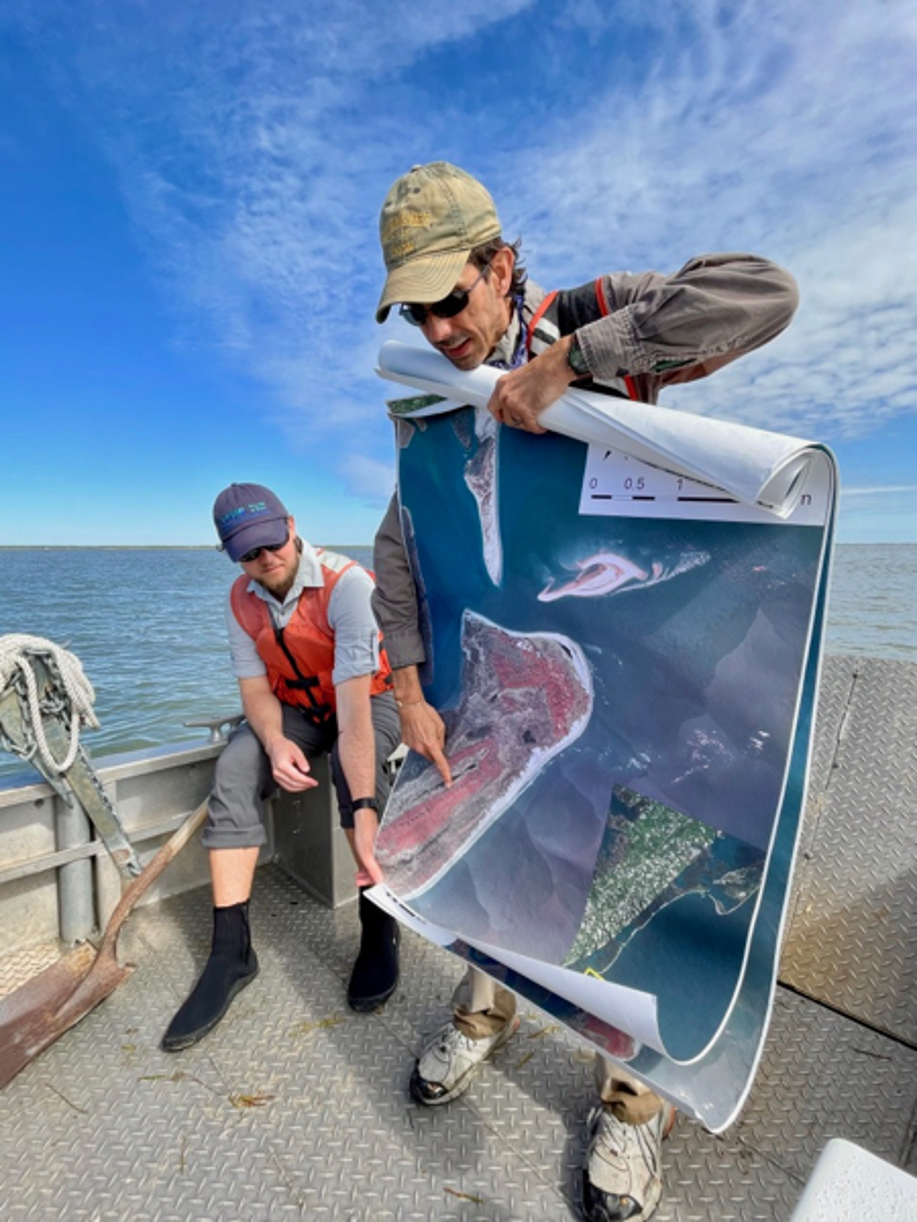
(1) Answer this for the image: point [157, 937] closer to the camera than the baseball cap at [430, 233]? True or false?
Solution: False
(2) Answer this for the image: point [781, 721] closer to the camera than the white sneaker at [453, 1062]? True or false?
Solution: True
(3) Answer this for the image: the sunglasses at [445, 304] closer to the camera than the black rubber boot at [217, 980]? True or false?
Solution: True
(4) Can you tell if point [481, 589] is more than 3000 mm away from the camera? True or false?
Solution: False
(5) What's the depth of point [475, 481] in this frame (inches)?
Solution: Approximately 50.7 in.
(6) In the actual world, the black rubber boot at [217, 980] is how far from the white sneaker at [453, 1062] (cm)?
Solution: Estimated: 55.2 cm.
